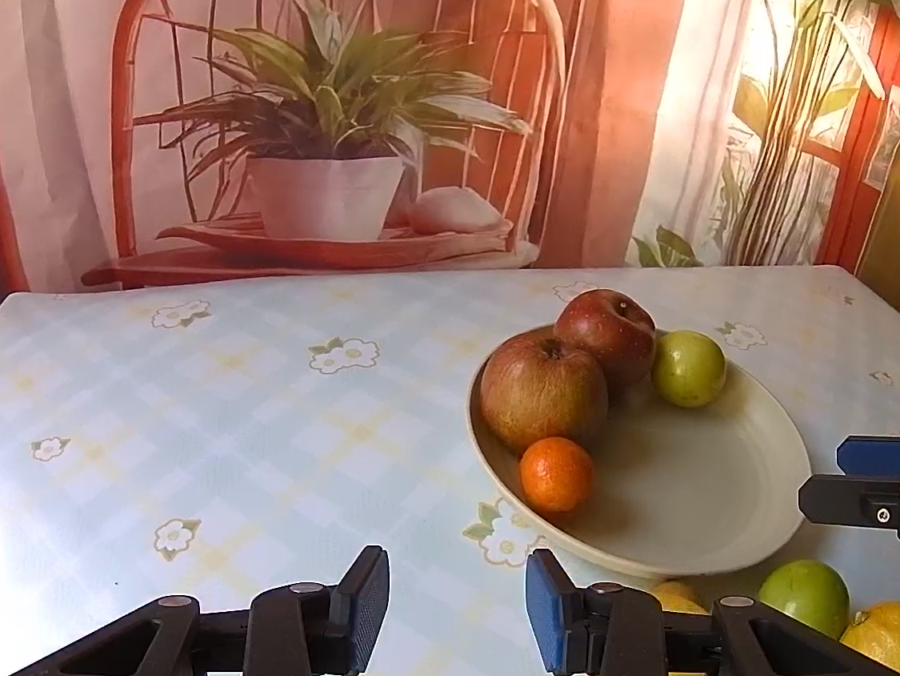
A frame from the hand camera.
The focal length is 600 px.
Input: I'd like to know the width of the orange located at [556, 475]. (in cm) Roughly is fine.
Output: Approx. 3 cm.
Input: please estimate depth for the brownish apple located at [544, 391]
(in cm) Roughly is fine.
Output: Approx. 28 cm.
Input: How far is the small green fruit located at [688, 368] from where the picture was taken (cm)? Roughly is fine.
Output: Approx. 33 cm.
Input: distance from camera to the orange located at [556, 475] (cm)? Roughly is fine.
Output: Approx. 26 cm.
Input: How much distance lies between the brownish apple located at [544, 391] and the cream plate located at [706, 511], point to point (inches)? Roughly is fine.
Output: Approx. 4 in.
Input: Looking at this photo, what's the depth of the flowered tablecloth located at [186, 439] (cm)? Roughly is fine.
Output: Approx. 31 cm.
